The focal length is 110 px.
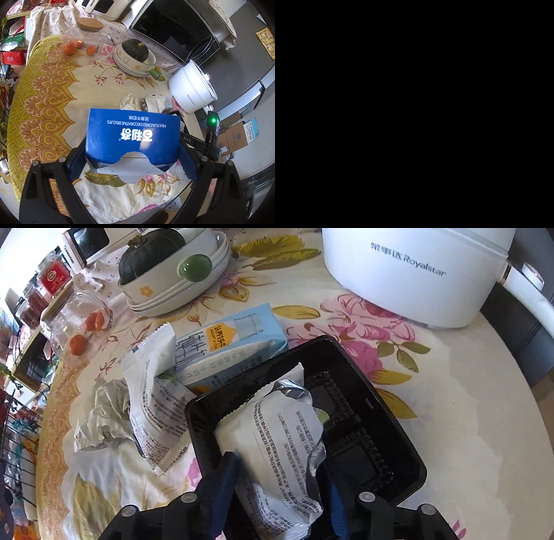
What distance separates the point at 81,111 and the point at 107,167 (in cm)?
16.7

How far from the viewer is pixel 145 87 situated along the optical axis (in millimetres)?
387

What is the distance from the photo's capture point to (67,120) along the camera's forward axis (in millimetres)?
190

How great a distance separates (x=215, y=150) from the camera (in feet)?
0.538

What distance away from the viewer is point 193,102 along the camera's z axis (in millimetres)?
409

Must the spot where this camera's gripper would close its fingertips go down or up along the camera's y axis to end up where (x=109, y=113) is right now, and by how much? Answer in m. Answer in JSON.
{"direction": "up", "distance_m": 0.030}

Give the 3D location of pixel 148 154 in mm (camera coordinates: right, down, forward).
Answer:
(15, 42, 89)

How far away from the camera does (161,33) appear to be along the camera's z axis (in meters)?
0.347

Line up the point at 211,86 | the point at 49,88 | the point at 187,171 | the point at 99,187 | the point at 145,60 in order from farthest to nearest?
the point at 211,86, the point at 145,60, the point at 49,88, the point at 99,187, the point at 187,171

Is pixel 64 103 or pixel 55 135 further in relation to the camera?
pixel 64 103

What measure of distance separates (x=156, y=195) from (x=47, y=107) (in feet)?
1.125

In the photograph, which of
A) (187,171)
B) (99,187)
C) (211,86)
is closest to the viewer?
(187,171)

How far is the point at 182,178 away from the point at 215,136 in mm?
198

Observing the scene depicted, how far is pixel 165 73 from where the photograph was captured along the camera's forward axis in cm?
56.5

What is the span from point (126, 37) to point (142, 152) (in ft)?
1.491

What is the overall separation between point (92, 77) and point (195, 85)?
1.244 feet

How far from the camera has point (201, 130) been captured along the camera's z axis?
59.8 centimetres

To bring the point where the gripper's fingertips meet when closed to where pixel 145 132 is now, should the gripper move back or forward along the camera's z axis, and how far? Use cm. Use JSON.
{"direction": "back", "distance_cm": 3.8}

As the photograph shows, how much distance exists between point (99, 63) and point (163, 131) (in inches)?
12.48

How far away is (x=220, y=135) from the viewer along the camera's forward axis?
1.023m

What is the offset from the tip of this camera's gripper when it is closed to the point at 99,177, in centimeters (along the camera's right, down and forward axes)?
(-6.7, 10.3, 4.2)

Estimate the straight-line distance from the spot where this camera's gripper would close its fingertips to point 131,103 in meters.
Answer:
0.138

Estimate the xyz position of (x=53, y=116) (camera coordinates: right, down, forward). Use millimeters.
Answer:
(-165, 17, 175)

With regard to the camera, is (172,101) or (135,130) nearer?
(135,130)

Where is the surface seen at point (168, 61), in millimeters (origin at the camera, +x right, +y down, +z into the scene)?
(202, -265, 532)

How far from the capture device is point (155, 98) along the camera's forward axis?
0.965 feet

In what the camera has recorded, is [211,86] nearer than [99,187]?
No
